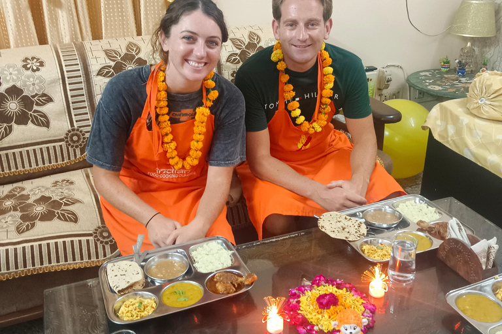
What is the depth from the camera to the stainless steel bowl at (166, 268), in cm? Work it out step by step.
Edges: (144, 273), (188, 261)
Real size parallel to the image plane ≈ 14.4 cm
Apparent size = √((188 - 144)² + (273 - 261)²) = 46 px
Focal length ≈ 440 px
Depth = focal length · real size / apparent size = 440 · 14.4 / 46 = 137.7 cm
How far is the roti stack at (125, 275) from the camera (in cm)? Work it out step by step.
Edges: (106, 276), (144, 276)
Real size parallel to the image plane ≈ 11.0 cm
Apparent size = 144 - 106 = 38 px
Depth = focal length · real size / apparent size = 440 · 11.0 / 38 = 127.4 cm
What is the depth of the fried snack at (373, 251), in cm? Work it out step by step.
Edges: (360, 249), (391, 249)
Real size parallel to the image plane ≈ 10.0 cm
Apparent size = 391 - 360 = 31 px
Depth = focal length · real size / apparent size = 440 · 10.0 / 31 = 141.9 cm
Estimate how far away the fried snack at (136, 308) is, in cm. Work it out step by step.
Edges: (117, 313), (156, 305)
Real size parallel to the image plane ≈ 10.8 cm
Apparent size = √((156 - 117)² + (313 - 305)²) = 40 px
Depth = focal length · real size / apparent size = 440 · 10.8 / 40 = 118.8 cm
